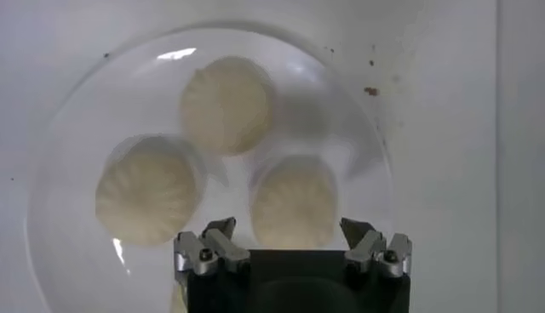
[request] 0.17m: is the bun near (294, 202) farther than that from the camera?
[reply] yes
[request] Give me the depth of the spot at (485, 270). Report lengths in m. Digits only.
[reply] 0.300
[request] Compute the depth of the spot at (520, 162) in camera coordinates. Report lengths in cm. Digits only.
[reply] 30.2
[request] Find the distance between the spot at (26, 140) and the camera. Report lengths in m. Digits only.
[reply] 0.239
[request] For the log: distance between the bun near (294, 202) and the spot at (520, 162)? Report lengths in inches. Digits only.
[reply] 10.1
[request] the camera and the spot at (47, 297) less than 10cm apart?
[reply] no
